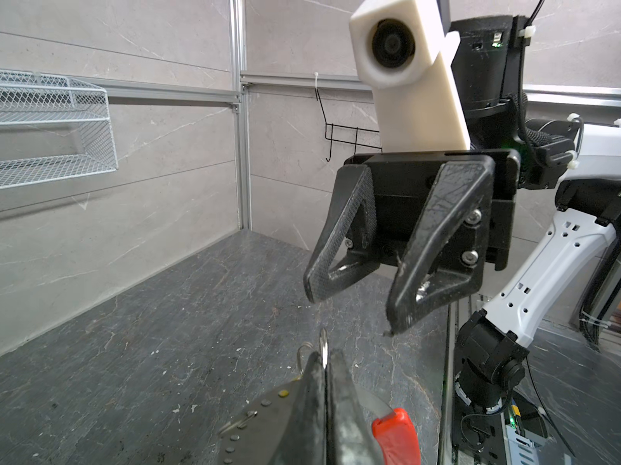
Measured from the camera, the closer of the spot at (441, 17) and the spot at (540, 414) is the spot at (441, 17).
From where the picture was taken, the spot at (117, 44) is about 0.545 meters away.
Of the two, the spot at (496, 326) and the spot at (309, 152), the farther is the spot at (309, 152).
The spot at (99, 285) sits 0.634 meters from the camera.
In this image, the depth of the spot at (184, 37) is roughly 0.654 meters.
Between the spot at (309, 152) and the spot at (540, 414), the distance is 0.751 meters.
